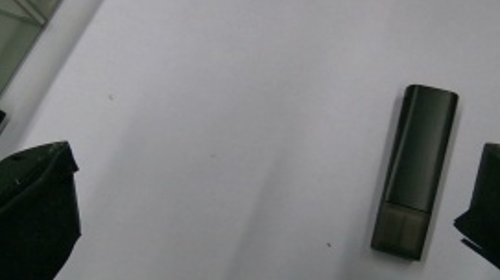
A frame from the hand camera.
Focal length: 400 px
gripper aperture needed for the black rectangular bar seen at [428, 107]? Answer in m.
0.017 m

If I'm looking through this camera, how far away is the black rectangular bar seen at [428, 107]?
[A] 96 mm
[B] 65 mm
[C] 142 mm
[C] 142 mm

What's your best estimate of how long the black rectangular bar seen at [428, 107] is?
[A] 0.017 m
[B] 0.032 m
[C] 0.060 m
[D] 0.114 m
[C] 0.060 m

